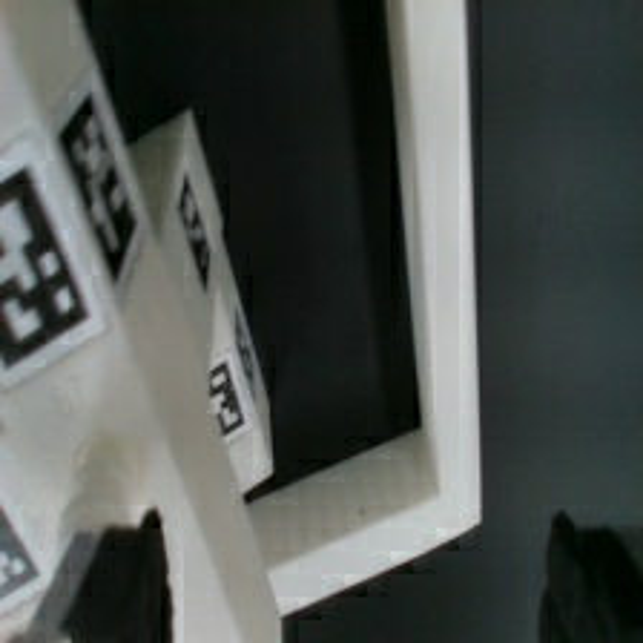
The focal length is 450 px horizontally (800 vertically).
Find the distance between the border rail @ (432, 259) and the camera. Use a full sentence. Measured from the camera, the border rail @ (432, 259) is 183 mm away.
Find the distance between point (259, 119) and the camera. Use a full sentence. Measured from the camera, point (259, 119) is 188 mm away.
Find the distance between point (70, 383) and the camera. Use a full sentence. Measured from the camera, point (70, 383) is 101 mm away.
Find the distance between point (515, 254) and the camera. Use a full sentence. Measured from the camera, point (515, 254) is 223 mm away.
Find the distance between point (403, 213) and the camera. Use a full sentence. Measured from the camera, point (403, 213) is 209 mm away.
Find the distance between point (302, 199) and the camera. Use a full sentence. Measured from the camera, point (302, 199) is 201 mm away.
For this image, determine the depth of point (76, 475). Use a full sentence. Looking through the camera, point (76, 475) is about 104 mm away.
